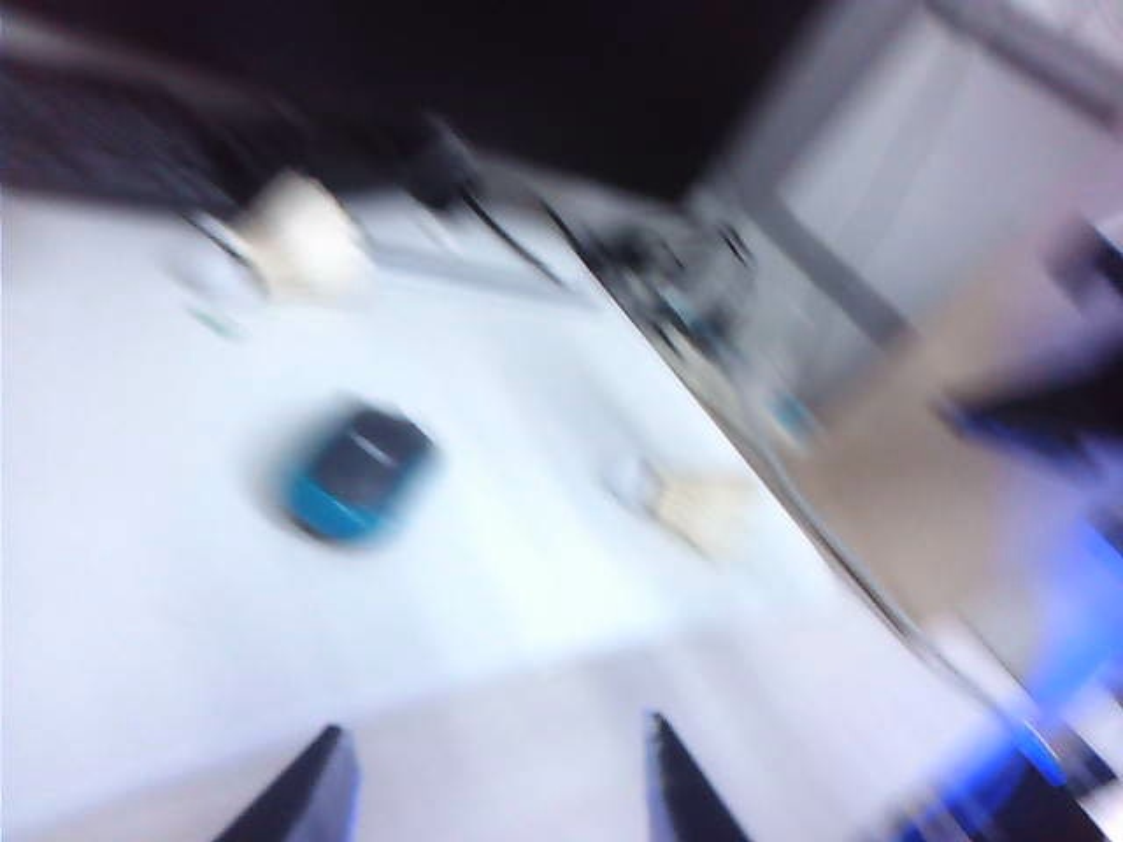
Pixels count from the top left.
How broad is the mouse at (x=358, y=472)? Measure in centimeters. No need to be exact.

about 5 centimeters

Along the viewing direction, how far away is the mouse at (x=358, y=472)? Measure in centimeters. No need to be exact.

about 35 centimeters

